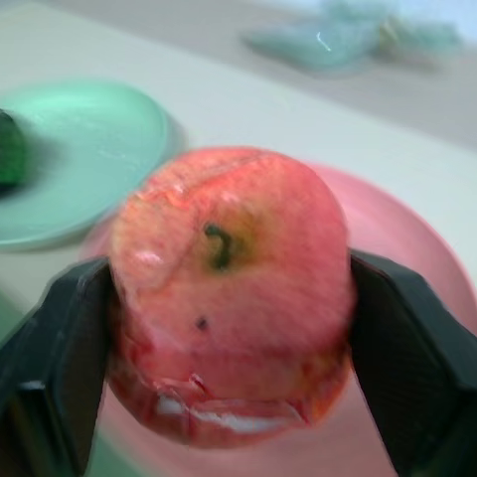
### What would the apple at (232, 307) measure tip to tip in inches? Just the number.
2.8

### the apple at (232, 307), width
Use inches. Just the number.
2.0

